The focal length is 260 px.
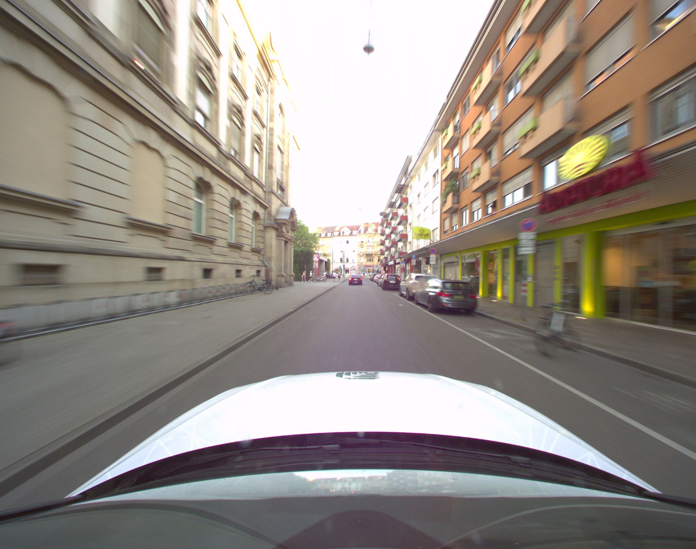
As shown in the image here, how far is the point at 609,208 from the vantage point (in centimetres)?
641

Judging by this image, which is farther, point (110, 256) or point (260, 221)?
point (260, 221)

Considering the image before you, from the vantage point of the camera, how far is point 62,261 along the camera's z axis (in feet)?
21.7

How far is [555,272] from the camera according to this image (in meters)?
10.4

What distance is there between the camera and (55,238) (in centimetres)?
662

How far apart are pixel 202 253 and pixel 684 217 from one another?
16.7 meters

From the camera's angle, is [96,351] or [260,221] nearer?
[96,351]

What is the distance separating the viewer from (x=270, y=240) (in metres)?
21.4

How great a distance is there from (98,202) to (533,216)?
570 inches

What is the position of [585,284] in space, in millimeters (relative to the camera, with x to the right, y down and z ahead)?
(8223, 338, 8977)

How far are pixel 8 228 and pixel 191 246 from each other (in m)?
6.22

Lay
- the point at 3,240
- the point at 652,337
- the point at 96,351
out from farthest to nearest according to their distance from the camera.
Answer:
the point at 652,337, the point at 3,240, the point at 96,351

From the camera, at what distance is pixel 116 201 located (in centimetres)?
832

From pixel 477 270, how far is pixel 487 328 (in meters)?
13.4

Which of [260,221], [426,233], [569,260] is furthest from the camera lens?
[426,233]

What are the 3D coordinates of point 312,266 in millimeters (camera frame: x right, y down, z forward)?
(-5857, -1371, 43895)

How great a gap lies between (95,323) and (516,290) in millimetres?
16023

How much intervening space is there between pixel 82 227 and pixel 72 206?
23.9 inches

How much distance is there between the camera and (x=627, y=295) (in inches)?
351

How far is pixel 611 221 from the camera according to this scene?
8.06 meters

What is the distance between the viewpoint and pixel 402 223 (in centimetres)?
4206

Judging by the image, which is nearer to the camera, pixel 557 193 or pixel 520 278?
pixel 557 193

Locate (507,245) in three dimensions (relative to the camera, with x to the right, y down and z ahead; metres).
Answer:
(8.45, -1.53, 13.77)
